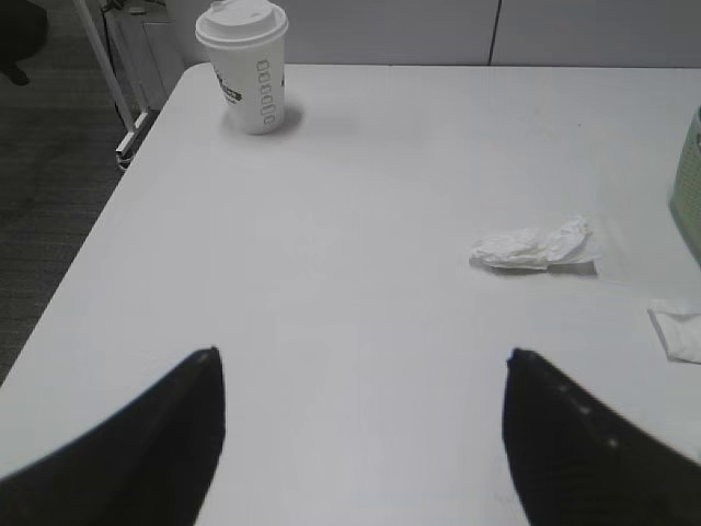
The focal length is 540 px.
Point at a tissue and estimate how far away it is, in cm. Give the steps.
Position in the image: (531, 249)
Opposite edges: (475, 262), (587, 238)
Apparent size = √((587 − 475)² + (262 − 238)²) = 115 px
Actual size ≈ 9.1 cm
Distance from the camera = focal length × actual size ÷ apparent size = 540 × 9.1 ÷ 115 = 42.7 cm
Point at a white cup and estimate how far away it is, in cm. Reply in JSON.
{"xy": [242, 32], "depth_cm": 49.5}
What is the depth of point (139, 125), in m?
1.567
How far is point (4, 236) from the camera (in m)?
1.440
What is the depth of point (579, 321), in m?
0.417
